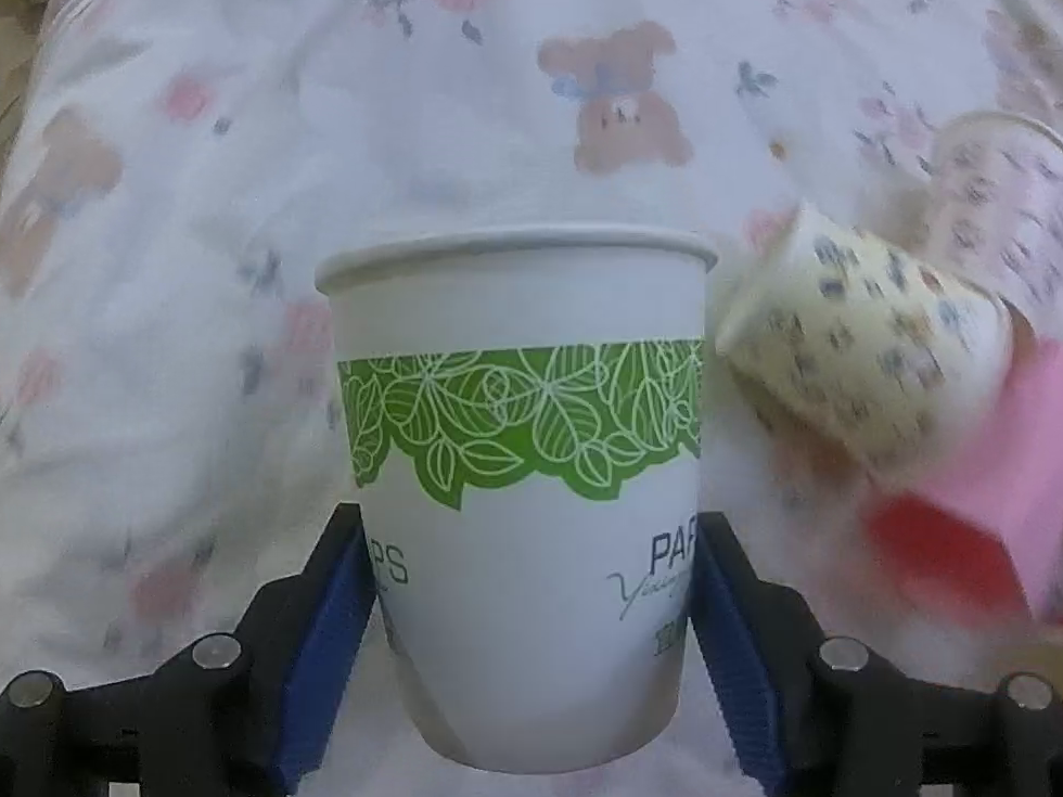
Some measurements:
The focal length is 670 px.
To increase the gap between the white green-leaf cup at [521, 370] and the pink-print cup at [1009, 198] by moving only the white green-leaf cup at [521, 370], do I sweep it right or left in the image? left
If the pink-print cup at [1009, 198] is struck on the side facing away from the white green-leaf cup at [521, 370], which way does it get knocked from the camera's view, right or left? left
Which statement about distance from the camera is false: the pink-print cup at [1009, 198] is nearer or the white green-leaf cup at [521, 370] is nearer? the pink-print cup is nearer
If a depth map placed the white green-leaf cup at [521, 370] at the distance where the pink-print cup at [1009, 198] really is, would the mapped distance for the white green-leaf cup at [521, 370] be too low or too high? too high
